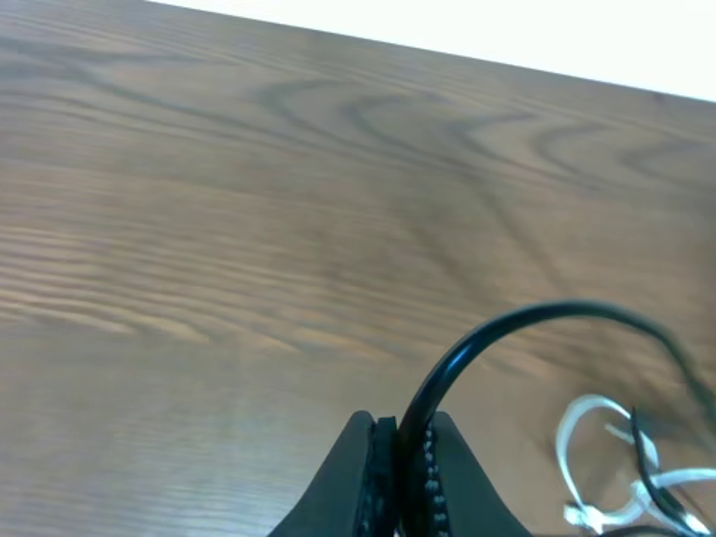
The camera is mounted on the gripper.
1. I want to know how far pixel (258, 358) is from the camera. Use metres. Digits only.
0.419
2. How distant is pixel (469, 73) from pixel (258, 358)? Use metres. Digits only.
0.378
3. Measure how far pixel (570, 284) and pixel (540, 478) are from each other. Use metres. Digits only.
0.182
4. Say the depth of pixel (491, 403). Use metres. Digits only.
0.417
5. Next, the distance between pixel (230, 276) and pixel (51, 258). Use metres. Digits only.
0.150
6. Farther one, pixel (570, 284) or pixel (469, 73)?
pixel (469, 73)
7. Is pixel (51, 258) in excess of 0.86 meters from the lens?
no
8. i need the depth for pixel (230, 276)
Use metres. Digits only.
0.441
